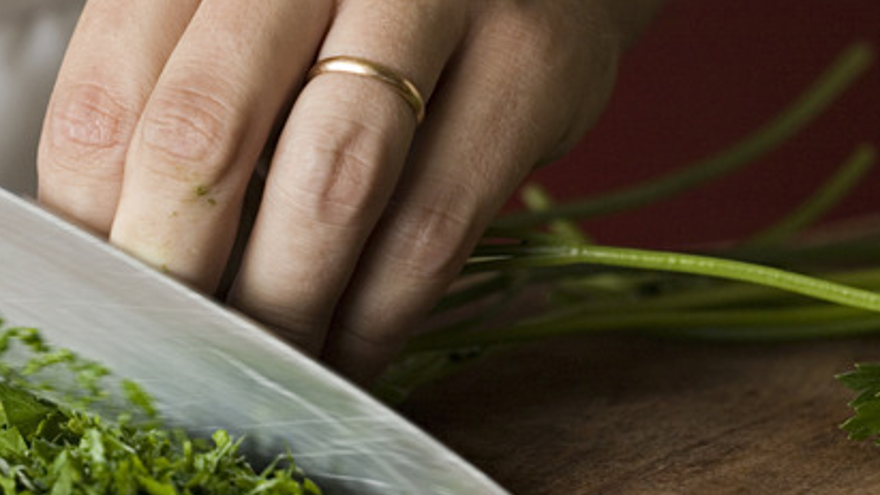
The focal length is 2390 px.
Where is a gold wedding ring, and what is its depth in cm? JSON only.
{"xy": [373, 73], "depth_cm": 42.7}
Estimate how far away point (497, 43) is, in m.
0.447
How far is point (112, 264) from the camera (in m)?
0.427
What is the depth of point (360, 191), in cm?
42.3
